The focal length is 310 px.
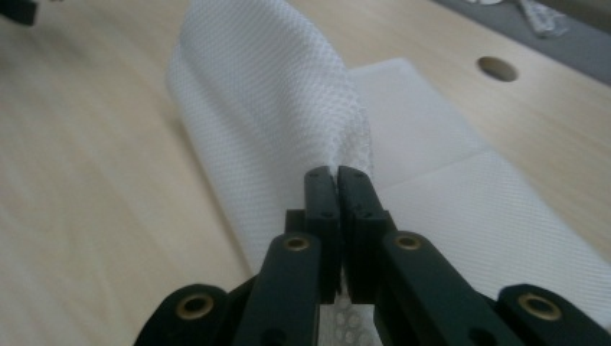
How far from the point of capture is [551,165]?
0.29 meters

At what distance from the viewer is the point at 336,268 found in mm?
79

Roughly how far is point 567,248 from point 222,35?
0.29 metres

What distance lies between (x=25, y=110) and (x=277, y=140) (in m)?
0.25

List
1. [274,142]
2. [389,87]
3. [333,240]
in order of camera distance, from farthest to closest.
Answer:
[389,87] > [274,142] > [333,240]

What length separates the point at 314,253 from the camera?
0.07m

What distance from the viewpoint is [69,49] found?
318 millimetres

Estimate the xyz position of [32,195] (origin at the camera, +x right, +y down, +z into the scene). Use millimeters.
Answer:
(-195, 16, 223)

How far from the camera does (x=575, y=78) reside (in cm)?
37.2

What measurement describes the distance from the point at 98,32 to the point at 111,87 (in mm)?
95

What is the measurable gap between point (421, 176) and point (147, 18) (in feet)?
1.15

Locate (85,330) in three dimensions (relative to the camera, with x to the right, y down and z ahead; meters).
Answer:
(-0.123, 0.089, 0.174)

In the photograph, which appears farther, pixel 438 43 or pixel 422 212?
pixel 438 43

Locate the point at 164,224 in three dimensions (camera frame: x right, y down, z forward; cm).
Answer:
(-9.8, 3.6, 21.9)

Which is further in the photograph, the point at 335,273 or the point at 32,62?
the point at 32,62

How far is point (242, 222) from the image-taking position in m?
0.19

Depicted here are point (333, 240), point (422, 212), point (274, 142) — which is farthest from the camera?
point (422, 212)

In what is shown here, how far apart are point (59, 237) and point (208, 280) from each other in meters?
0.10

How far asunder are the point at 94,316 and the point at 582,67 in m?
0.56

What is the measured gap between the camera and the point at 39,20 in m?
0.34

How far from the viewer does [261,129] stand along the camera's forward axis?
0.17 meters

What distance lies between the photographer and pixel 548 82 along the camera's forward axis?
362 millimetres

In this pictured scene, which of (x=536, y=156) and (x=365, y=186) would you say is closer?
(x=365, y=186)
